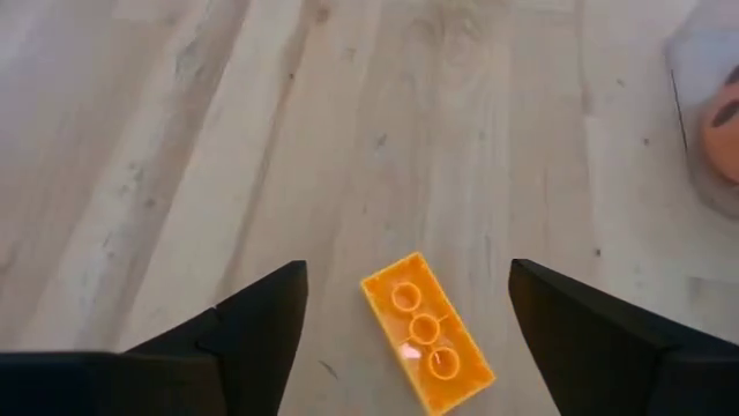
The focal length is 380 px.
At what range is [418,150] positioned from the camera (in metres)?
0.22

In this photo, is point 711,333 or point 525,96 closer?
point 711,333

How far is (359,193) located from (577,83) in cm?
16.8

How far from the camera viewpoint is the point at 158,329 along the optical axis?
0.589ft

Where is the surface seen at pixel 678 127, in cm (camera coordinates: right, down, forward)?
(19.7, -5.3, 23.5)

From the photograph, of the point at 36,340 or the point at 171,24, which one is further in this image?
the point at 171,24

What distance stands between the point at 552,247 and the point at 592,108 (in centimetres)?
10.6

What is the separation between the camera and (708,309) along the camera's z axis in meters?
0.19

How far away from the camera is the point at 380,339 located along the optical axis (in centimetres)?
18.0

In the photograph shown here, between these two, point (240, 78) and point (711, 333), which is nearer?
point (711, 333)

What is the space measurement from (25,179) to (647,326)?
0.29 meters

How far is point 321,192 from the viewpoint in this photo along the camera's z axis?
8.33 inches

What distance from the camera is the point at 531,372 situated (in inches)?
6.90

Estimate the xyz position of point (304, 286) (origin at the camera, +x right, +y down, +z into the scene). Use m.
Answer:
(-0.018, 0.020, 0.100)

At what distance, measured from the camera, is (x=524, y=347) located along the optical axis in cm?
18.0

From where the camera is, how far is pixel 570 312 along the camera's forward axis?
77 mm

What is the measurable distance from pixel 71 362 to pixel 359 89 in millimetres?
229
